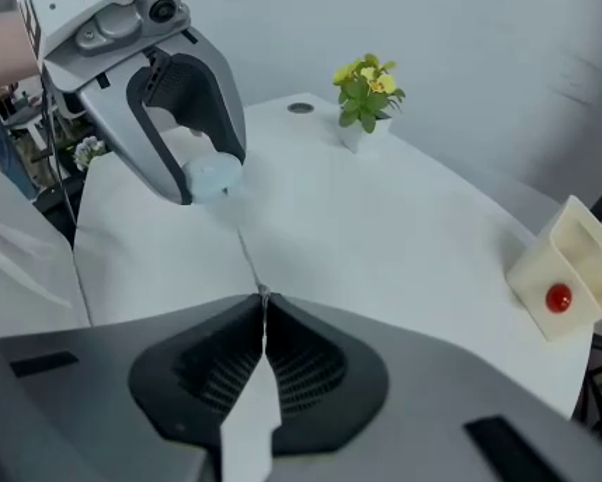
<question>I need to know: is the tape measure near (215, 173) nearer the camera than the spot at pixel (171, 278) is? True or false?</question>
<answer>True</answer>
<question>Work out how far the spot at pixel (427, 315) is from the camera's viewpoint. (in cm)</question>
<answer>21.0 centimetres or so.</answer>
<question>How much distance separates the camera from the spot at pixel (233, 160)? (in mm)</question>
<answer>The camera is 146 millimetres from the spot at pixel (233, 160).</answer>
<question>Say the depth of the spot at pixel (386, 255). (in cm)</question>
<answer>24.8 centimetres from the camera.</answer>
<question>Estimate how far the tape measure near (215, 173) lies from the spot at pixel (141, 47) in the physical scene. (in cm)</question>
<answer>About 10.1 centimetres, straight-line.</answer>
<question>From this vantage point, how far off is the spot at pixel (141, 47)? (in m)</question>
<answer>It's about 0.072 metres away.</answer>
